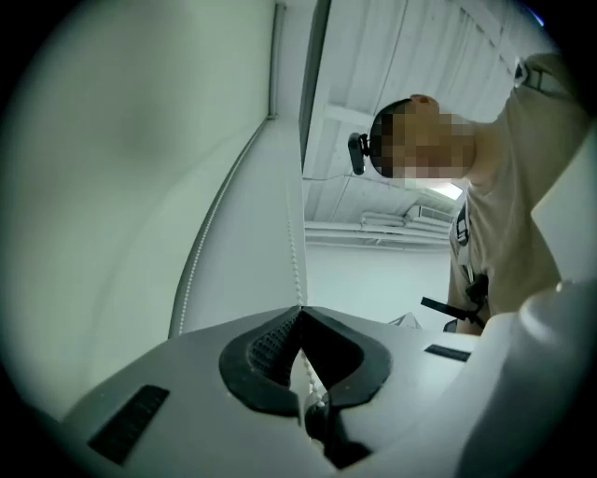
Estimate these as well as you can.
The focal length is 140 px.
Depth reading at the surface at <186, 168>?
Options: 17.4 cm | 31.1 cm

17.4 cm

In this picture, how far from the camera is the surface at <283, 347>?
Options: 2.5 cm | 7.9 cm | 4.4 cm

7.9 cm

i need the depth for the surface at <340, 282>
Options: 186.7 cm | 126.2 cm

186.7 cm

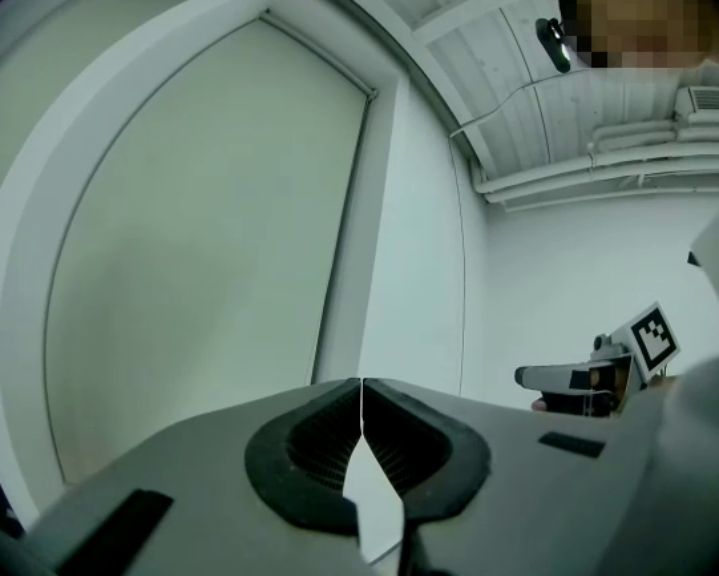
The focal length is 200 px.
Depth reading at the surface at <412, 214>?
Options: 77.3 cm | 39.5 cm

77.3 cm

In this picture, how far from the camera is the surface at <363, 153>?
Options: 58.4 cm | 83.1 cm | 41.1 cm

83.1 cm

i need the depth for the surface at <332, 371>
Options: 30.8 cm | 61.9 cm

61.9 cm

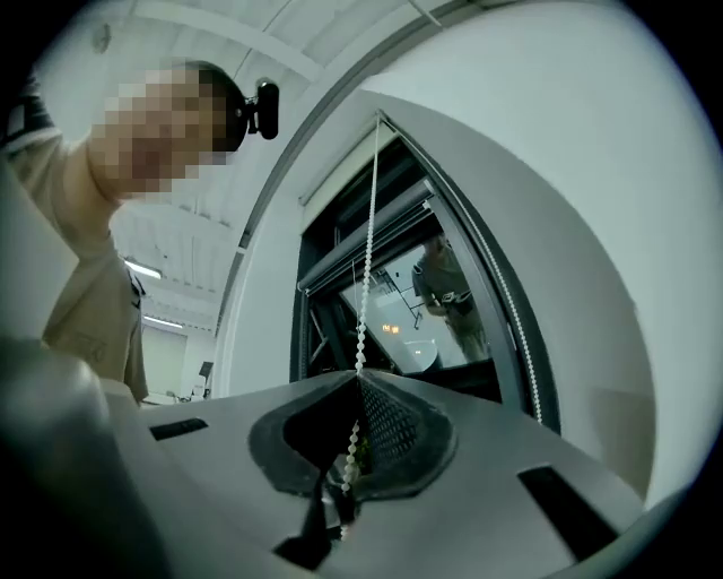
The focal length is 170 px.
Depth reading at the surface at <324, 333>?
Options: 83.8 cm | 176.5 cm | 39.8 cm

83.8 cm

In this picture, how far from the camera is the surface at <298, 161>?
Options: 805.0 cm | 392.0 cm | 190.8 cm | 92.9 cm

92.9 cm

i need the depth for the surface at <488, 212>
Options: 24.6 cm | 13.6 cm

24.6 cm

